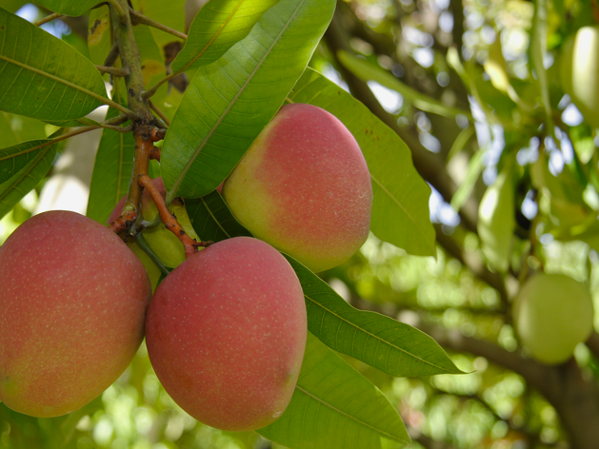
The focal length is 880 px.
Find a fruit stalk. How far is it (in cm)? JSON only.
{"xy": [170, 218], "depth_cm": 44.8}
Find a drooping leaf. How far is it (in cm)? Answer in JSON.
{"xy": [337, 312], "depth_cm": 46.5}
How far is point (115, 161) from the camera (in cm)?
57.1
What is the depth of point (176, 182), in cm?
45.2
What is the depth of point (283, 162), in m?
0.45
